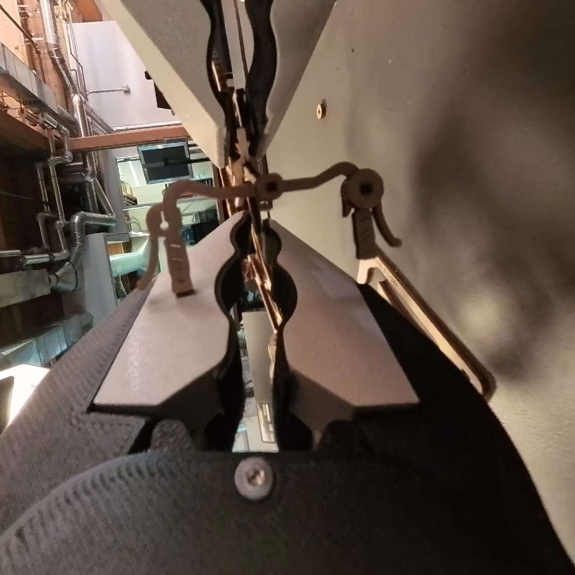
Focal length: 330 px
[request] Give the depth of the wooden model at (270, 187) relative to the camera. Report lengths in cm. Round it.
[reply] It's 9 centimetres away.
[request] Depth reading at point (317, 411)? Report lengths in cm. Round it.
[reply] 7 centimetres from the camera.
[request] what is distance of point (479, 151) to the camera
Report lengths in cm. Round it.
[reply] 10 centimetres from the camera.
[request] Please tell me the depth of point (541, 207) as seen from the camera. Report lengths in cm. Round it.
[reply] 9 centimetres.
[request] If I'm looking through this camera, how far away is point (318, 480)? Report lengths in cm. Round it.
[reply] It's about 5 centimetres away.
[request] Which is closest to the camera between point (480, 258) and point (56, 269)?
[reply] That's point (480, 258).
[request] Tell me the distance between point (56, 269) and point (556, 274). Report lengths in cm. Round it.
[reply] Estimated: 526 centimetres.
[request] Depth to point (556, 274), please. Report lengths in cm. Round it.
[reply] I'd say 9 centimetres.
